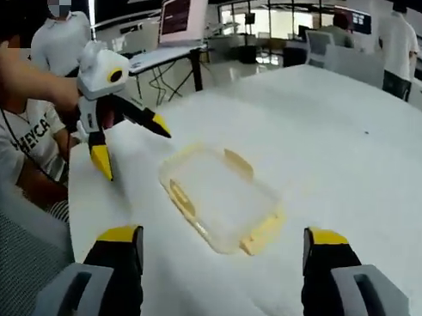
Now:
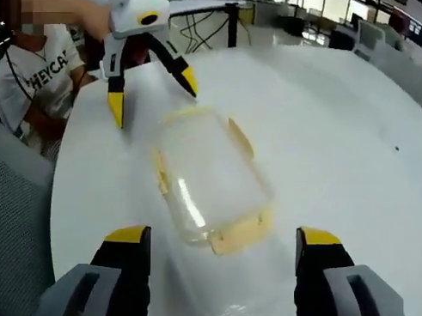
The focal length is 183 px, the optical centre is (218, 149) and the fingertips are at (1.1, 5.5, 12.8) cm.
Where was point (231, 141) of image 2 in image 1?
[230, 167]
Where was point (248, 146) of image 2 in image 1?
[248, 166]
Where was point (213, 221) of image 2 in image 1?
[239, 230]
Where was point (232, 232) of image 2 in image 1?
[258, 231]
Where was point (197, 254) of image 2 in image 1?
[235, 259]
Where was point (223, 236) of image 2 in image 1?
[252, 237]
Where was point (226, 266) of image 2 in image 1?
[262, 261]
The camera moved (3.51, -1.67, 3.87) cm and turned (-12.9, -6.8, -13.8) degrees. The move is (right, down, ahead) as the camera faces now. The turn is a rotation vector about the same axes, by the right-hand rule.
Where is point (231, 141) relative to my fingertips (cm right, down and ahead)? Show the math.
Match in image 1: (230, 167)
Lens distortion: small
With the camera's turn undone = (230, 167) rotated by (12.9, 6.8, 13.8) degrees = (252, 131)
Parallax in x = 252 - 231 = 21 px
Pixels from centre = 252 - 218 = 34 px
Depth = (focal length × move right - pixels from centre × move ahead) / parallax = (183 × 3.51 - 34 × 3.87) / 21 = (642.33 - 131.58) / 21 = 510.75 / 21 = 24.3 cm
Right of the camera = (x - centre x) × depth / focal length = (231 - 218) × 24.3 / 183 = 1.7 cm
Down from the camera = (y - centre y) × depth / focal length = (141 - 149) × 24.3 / 183 = -1.1 cm
From the fingertips = (right, down, depth) - fingertips = (1.7, -1.1, 24.3) - (1.1, 5.5, 12.8) = (0.6, -6.6, 11.5) cm
Would the fingertips close on that exact spot? no
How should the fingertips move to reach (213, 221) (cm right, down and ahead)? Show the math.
Match in image 1: (239, 230)
Lens distortion: small
With the camera's turn undone = (239, 230) rotated by (12.9, 6.8, 13.8) degrees = (245, 191)
Parallax in x = 245 - 213 = 32 px
Pixels from centre = 245 - 218 = 27 px
Depth = (focal length × move right - pixels from centre × move ahead) / parallax = (183 × 3.51 - 27 × 3.87) / 32 = (642.33 - 104.49) / 32 = 537.84 / 32 = 16.8 cm
Right of the camera ≈ -0.5 cm
Down from the camera ≈ 7.1 cm
From the fingertips = (right, down, depth) - fingertips = (-0.5, 7.1, 16.8) - (1.1, 5.5, 12.8) = (-1.6, 1.6, 4.0) cm
Would the fingertips close on that exact spot? no
